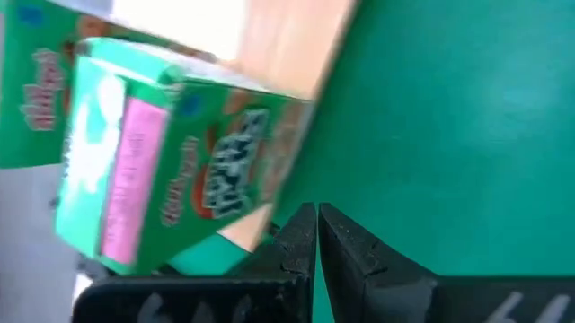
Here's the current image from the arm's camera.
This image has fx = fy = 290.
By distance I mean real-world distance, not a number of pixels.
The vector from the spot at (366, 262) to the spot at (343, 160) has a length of seventeen centimetres.
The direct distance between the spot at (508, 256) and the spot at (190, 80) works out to twenty-two centimetres.
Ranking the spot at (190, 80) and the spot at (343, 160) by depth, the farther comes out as the spot at (343, 160).
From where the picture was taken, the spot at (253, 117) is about thirteen centimetres away.
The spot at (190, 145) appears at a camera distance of ten centimetres.
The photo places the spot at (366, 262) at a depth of six centimetres.
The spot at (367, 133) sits twenty-two centimetres from the camera.
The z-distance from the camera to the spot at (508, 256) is nineteen centimetres.
